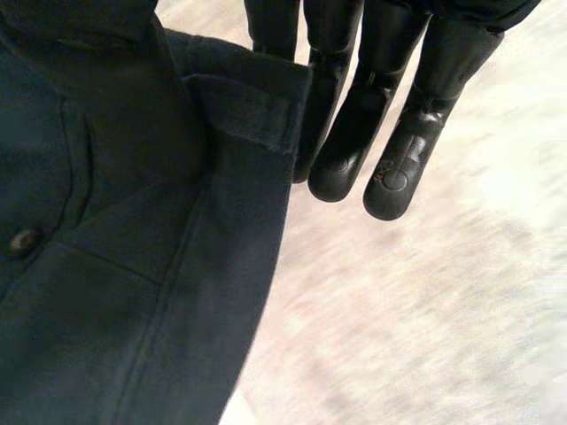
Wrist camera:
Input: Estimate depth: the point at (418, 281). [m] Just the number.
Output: 0.59
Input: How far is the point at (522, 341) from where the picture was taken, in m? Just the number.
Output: 0.55
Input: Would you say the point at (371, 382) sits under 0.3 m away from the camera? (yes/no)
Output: no
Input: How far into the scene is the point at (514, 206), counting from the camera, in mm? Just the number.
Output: 571
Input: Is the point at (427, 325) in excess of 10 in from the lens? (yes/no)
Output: yes
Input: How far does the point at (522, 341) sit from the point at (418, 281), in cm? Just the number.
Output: 18
